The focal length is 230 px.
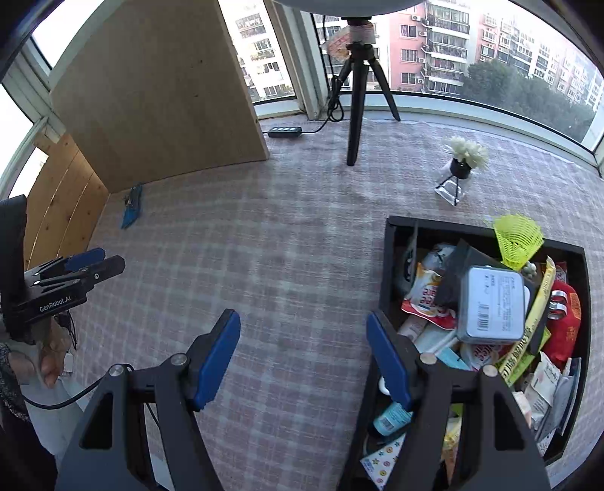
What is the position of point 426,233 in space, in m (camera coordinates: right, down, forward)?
(0.130, -0.020, 0.220)

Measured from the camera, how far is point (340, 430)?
0.640ft

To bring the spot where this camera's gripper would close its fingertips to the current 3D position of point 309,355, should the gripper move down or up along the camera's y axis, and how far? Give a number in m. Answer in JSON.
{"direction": "down", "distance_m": 0.077}

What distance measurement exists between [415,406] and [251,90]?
507 mm

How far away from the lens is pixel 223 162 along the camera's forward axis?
37.8 cm

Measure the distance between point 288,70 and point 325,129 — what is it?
0.129m

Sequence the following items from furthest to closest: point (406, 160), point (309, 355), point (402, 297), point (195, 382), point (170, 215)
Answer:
point (170, 215) > point (406, 160) > point (309, 355) > point (402, 297) > point (195, 382)

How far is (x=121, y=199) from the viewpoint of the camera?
18.04 inches

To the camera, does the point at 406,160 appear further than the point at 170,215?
No

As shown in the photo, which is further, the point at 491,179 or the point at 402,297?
the point at 491,179

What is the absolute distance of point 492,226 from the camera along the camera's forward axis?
236 millimetres

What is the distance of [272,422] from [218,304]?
6.41 inches

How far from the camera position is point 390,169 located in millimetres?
306

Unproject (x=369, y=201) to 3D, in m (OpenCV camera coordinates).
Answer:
(0.088, -0.067, 0.292)

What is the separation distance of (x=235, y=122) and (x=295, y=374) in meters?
0.354

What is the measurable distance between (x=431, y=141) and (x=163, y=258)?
0.488 meters

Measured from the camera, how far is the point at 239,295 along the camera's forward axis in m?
0.282

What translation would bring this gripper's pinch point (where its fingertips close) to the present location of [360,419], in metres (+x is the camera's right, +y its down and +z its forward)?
(0.050, 0.113, 0.034)

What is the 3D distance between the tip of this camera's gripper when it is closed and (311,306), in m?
0.131

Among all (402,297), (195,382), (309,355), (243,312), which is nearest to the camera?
(195,382)

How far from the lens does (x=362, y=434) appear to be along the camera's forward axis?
15.5 cm

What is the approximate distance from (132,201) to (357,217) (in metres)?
0.483

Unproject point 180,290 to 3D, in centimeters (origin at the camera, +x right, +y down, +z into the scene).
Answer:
(-18.0, 5.7, 30.6)

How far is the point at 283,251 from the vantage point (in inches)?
11.51

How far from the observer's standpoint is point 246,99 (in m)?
0.274

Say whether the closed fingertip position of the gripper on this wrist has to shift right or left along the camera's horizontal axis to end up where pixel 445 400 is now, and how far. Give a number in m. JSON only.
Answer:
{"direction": "right", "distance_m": 0.043}

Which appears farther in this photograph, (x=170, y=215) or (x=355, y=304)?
(x=170, y=215)
